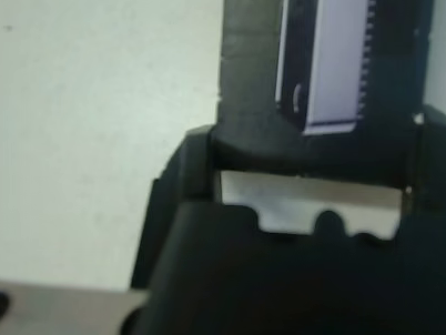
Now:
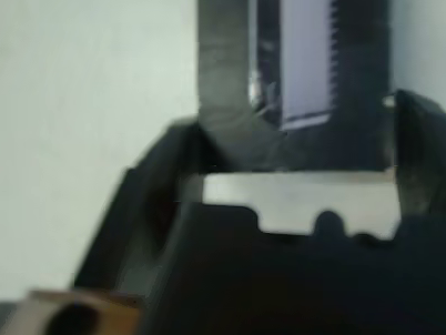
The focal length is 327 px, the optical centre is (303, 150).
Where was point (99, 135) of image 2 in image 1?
[130, 125]
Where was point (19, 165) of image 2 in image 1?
[36, 155]
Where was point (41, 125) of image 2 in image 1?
[69, 114]
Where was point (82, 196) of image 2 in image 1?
[101, 188]
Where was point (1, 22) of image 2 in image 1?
[45, 16]
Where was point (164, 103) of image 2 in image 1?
[203, 96]
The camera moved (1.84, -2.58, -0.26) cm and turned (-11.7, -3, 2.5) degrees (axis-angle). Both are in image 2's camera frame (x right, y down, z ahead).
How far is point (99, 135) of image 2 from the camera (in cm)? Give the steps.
Match in image 1: (130, 125)
Lens distortion: small
Without the rotation = (130, 125) rotated by (11.7, 3, -2.5) degrees = (143, 65)
Disparity in y = 65 - 135 = -70 px
Pixels from centre = 65 - 150 = -85 px
Depth = (focal length · move down - pixels from centre · move ahead) / disparity = (327 · (-2.58) - (-85) · (-0.26)) / (-70) = (-843.66 - 22.1) / (-70) = -865.76 / (-70) = 12.4 cm
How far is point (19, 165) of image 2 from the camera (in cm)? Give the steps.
Match in image 1: (36, 155)
Lens distortion: small
Without the rotation = (36, 155) rotated by (11.7, 3, -2.5) degrees = (59, 100)
Disparity in y = 100 - 165 = -65 px
Pixels from centre = 100 - 150 = -50 px
Depth = (focal length · move down - pixels from centre · move ahead) / disparity = (327 · (-2.58) - (-50) · (-0.26)) / (-65) = (-843.66 - 13) / (-65) = -856.66 / (-65) = 13.2 cm
